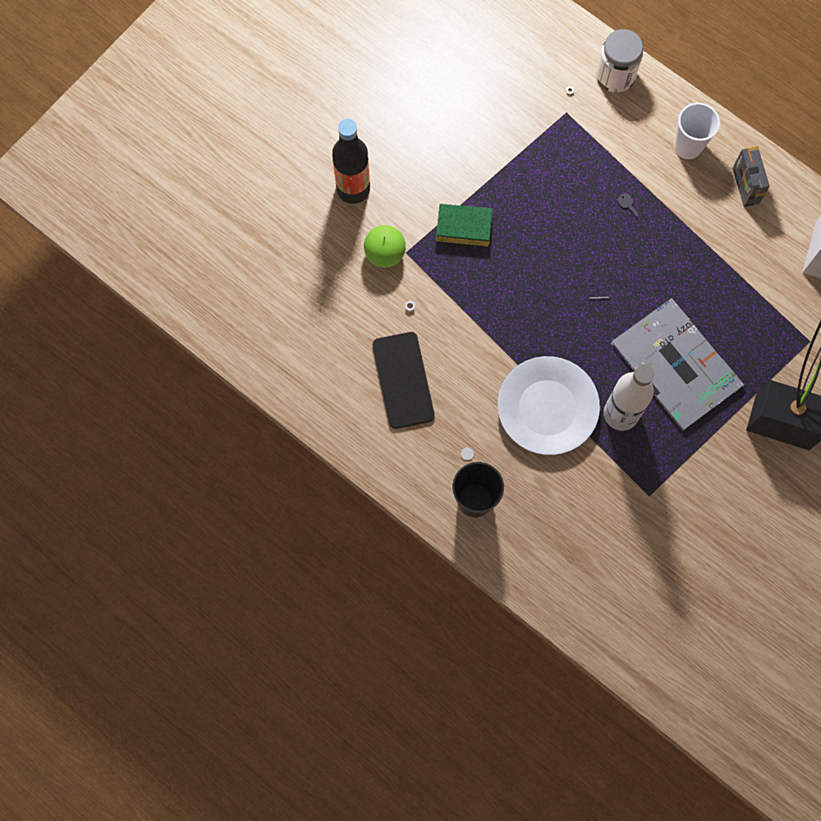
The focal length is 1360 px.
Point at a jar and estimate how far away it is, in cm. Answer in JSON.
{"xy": [619, 61], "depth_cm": 232.9}
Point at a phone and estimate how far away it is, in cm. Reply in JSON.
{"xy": [403, 380], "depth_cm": 227.9}
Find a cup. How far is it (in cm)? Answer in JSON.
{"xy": [478, 488], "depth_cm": 223.5}
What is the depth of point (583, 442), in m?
2.238
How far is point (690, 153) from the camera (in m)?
2.367
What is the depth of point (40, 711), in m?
2.736
